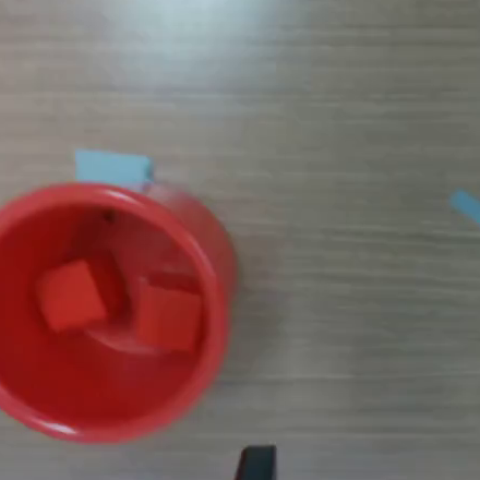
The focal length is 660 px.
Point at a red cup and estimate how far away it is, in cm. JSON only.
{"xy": [86, 384], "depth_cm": 27.0}
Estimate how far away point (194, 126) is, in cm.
29.1
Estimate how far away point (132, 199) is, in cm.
22.3
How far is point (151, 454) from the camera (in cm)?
32.3
